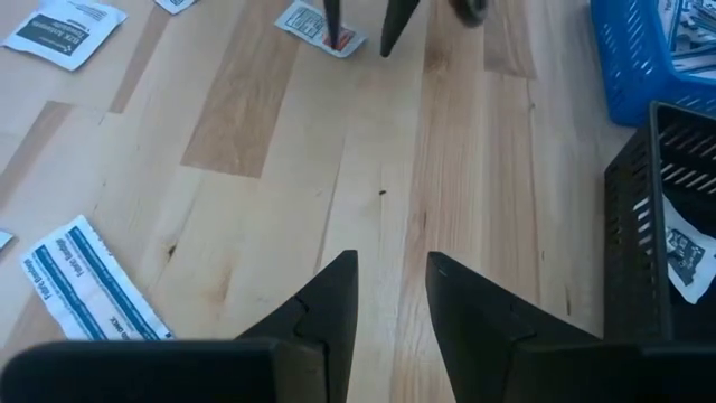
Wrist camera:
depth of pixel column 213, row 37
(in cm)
24.4 centimetres
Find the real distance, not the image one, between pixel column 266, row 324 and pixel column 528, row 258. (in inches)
7.1 inches
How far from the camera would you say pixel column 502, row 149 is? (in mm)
232 millimetres
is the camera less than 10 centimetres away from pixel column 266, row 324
yes
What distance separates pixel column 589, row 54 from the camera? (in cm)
27.5 centimetres
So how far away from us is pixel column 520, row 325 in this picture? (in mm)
63 millimetres
